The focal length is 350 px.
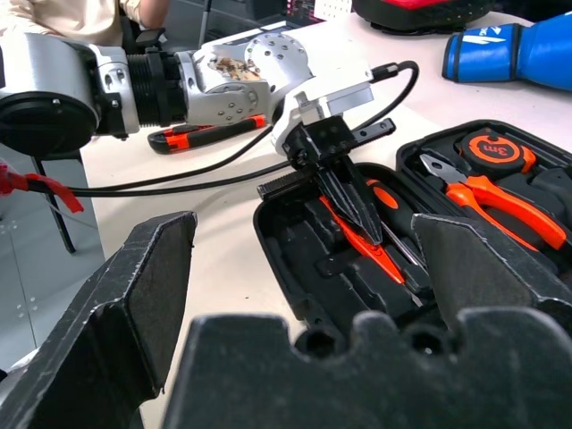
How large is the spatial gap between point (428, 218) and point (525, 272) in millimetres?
33

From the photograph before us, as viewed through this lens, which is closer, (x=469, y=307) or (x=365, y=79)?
(x=469, y=307)

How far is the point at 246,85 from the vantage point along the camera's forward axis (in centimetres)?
26.9

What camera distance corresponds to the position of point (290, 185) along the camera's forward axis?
29.5cm

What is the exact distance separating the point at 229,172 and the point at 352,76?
0.594ft

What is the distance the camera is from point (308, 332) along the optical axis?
0.169 ft

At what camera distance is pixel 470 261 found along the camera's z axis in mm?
74

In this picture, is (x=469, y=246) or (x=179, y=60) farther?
(x=179, y=60)

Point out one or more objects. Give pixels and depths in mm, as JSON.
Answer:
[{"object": "utility knife", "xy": [210, 134], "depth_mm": 414}]

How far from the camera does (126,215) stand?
0.336m

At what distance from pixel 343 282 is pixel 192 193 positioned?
0.180m

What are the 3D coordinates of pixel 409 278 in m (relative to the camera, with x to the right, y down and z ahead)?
(0.087, 0.042, 0.244)

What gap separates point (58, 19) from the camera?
1.022 meters

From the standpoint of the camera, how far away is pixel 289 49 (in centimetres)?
28.7

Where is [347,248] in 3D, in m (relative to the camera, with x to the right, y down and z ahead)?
(0.050, 0.025, 0.279)

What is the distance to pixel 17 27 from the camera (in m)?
0.943

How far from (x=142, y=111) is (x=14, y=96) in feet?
0.257

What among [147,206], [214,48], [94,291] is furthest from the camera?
[147,206]
